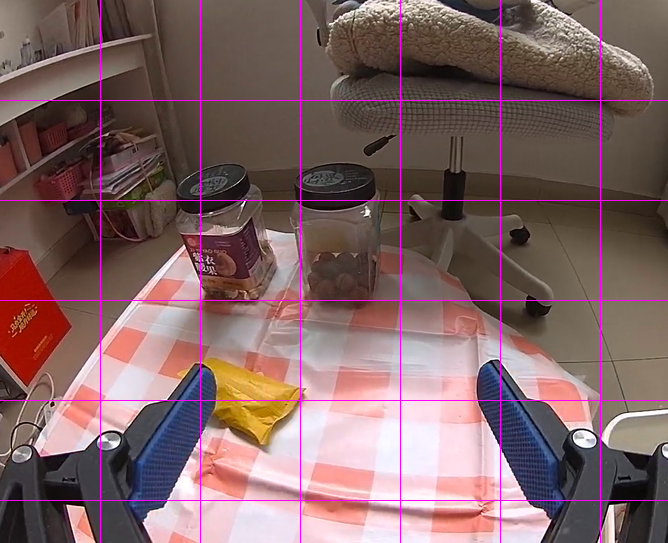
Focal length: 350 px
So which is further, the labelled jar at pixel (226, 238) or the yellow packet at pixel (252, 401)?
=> the labelled jar
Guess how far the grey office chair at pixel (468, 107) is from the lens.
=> about 38.5 cm
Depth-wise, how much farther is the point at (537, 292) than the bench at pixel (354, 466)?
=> about 40.3 cm
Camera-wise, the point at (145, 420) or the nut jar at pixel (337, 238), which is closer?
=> the point at (145, 420)
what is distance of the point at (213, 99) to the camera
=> about 117.8 cm
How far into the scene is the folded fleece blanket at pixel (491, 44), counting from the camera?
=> about 35.6 cm
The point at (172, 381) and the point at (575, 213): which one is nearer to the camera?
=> the point at (172, 381)
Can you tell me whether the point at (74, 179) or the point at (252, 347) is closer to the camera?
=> the point at (252, 347)
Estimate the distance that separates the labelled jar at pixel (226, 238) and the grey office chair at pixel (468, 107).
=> about 34.1 cm
